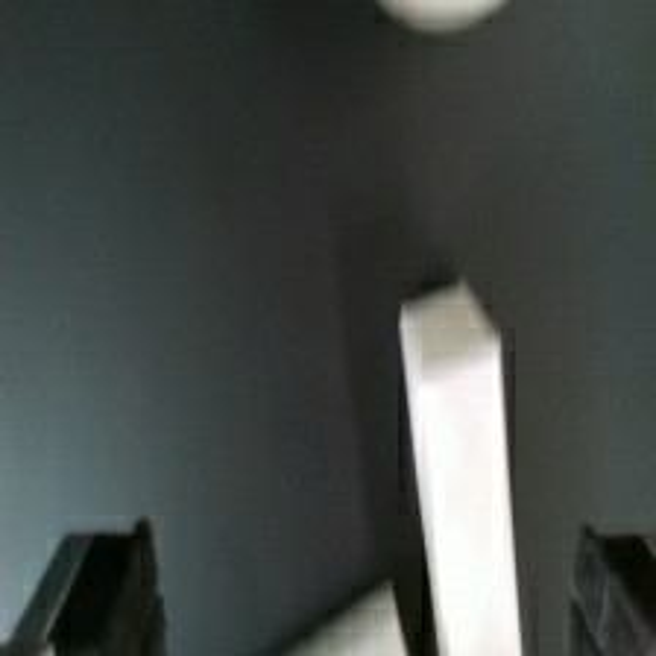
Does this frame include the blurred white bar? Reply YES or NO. YES.
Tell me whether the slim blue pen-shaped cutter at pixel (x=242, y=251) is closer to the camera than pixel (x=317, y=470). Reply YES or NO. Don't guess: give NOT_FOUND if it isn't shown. NOT_FOUND
